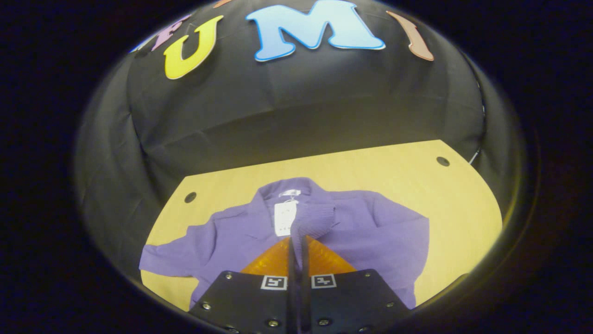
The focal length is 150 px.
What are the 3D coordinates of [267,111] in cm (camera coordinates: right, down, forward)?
(-9.1, -20.5, 40.7)

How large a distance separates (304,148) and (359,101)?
0.26m

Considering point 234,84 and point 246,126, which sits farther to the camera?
point 246,126

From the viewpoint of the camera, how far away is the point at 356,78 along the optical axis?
0.33 meters

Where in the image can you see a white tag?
(283,218)

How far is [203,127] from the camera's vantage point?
43.6cm

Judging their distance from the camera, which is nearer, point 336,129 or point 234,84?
point 234,84

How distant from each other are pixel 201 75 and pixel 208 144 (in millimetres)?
303

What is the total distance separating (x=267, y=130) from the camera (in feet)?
1.50

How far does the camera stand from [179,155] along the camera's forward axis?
1.701 feet

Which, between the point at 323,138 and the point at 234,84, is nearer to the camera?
the point at 234,84

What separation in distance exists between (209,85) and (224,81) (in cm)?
6.0

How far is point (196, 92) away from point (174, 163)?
42.7 cm

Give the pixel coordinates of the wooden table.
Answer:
(454, 204)

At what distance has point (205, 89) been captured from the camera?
0.34 metres

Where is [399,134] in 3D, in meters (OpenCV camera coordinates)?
(0.393, -0.159, 0.453)

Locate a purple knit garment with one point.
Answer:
(370, 222)

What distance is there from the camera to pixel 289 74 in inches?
13.01

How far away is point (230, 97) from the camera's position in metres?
0.37

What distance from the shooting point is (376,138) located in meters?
0.47
